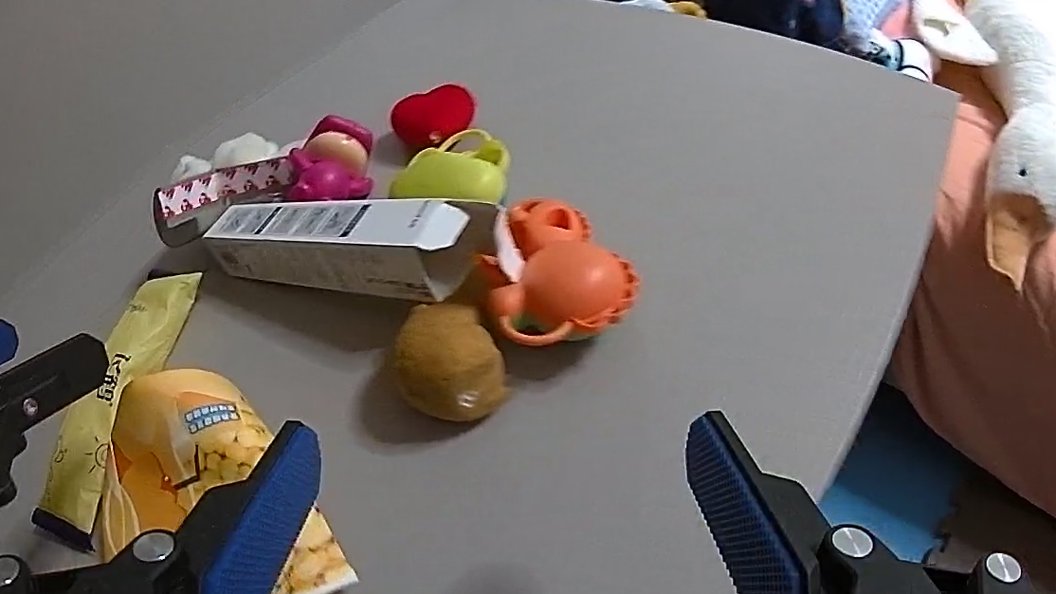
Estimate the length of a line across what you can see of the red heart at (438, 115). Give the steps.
Actual size ≈ 4.9 cm
Edges: (393, 130), (476, 103)
Size in the image = √((476 − 393)² + (130 − 103)²) = 87 px
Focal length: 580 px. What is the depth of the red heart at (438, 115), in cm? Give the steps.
Depth = focal length × actual size / size in the image = 580 × 4.9 / 87 = 32.7 cm
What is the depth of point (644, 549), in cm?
15.6
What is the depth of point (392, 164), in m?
0.319
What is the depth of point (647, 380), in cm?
19.6
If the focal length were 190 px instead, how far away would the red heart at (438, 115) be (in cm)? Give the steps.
Depth = focal length × actual size / size in the image = 190 × 4.9 / 87 = 10.7 cm
